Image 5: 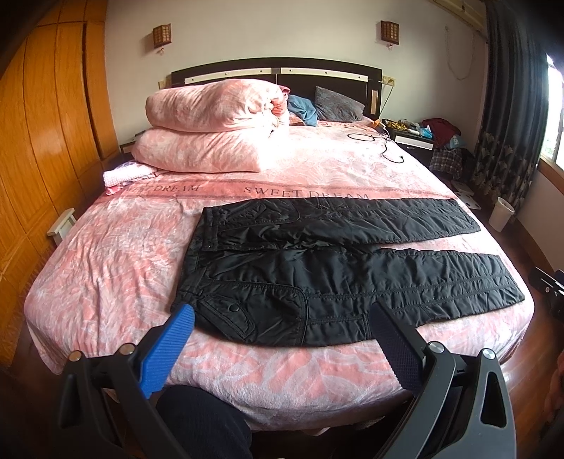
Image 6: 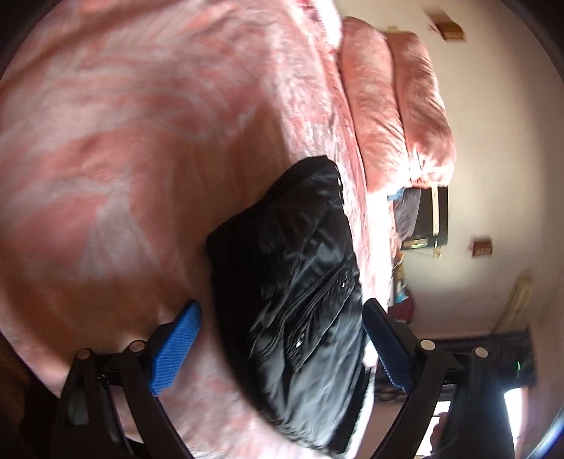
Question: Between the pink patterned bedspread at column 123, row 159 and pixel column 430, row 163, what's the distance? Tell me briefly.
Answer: About 742 mm.

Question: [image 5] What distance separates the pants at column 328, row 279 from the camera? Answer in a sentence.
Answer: I'd say 419 mm.

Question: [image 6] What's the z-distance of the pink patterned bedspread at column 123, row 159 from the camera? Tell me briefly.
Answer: Depth: 77 mm.

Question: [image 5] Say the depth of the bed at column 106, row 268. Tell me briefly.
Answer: 428 mm, roughly.

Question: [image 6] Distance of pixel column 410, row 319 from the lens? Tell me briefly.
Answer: Approximately 2114 mm.

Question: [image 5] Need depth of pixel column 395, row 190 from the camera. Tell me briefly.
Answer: Somewhere near 724 mm.

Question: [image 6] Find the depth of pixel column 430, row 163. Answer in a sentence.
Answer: Pixel column 430, row 163 sits about 537 mm away.

